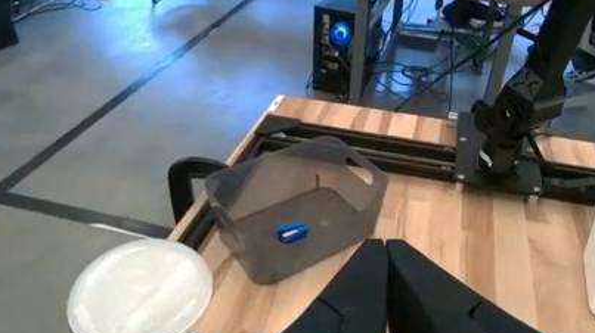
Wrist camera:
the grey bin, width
About 212 mm.

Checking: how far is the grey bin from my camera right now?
It's about 690 mm away.

